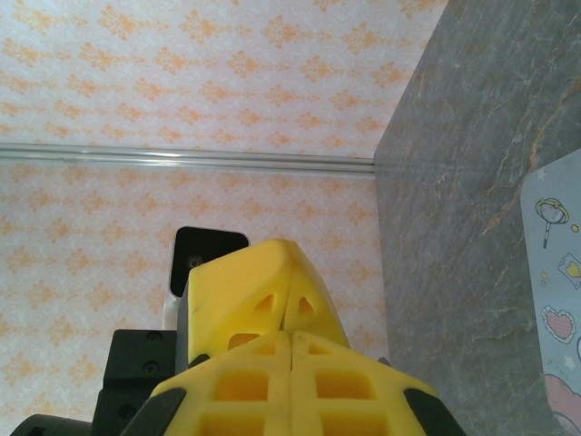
The vector from the surface at (307, 290) to the surface at (221, 220) has a length of 73.7 centimeters.
Of the surface at (85, 109) and the surface at (535, 284), nearest the camera position is the surface at (535, 284).
The surface at (221, 220) appears at a camera distance of 81.5 centimeters.
